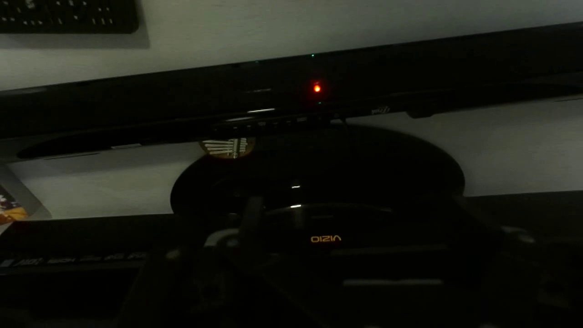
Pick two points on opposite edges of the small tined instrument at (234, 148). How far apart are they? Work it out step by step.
Real size ≈ 6.3 cm
Opposite edges: (203, 150), (253, 147)
Size in the image = √((253 - 203)² + (150 - 147)²) = 50 px
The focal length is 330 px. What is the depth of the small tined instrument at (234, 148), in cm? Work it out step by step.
Distance from the camera = focal length · real size / size in the image = 330 · 6.3 / 50 = 41.6 cm
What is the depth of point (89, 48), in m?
0.358
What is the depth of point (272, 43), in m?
0.358
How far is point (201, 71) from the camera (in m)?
0.338
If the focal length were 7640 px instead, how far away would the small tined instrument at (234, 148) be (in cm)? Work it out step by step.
Distance from the camera = focal length · real size / size in the image = 7640 · 6.3 / 50 = 962.6 cm
